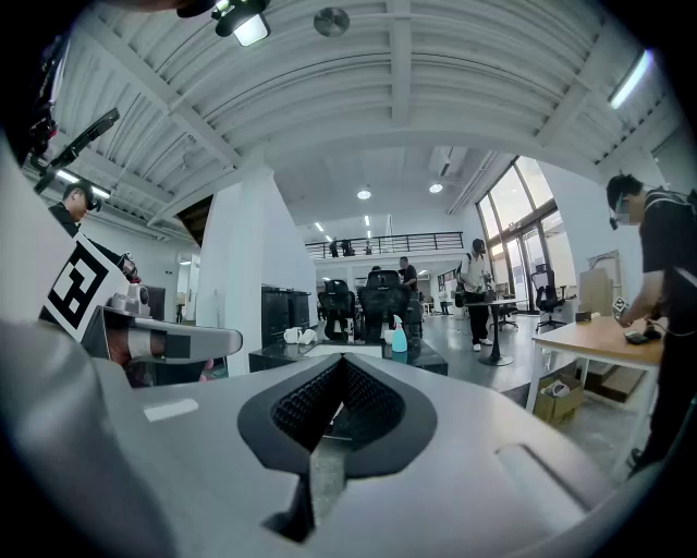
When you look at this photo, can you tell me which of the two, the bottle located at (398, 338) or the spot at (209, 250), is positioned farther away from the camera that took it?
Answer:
The spot at (209, 250).
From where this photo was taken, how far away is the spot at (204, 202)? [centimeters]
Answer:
Approximately 212.9cm.
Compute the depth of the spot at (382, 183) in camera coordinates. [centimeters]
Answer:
Approximately 575.1cm.
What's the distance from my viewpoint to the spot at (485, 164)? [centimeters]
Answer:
Approximately 325.7cm.
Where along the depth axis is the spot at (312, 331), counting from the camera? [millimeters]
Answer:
Approximately 1142mm.
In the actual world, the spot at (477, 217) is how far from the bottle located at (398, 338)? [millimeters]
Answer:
Approximately 6629mm.
